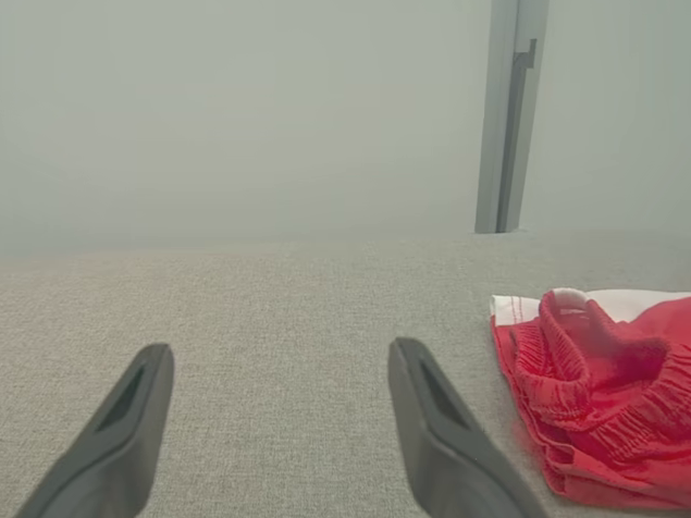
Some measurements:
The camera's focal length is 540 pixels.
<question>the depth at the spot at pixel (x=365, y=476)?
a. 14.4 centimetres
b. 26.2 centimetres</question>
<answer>b</answer>
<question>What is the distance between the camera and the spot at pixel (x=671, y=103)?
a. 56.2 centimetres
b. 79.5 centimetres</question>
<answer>b</answer>
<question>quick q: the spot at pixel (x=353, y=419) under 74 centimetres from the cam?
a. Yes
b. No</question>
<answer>a</answer>
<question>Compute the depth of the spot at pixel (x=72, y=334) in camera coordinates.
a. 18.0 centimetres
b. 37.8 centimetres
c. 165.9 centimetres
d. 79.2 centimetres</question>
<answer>b</answer>
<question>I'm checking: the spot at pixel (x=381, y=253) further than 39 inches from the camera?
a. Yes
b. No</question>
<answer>b</answer>
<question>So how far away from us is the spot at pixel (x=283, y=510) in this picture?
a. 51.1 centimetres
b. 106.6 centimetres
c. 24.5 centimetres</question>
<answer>c</answer>
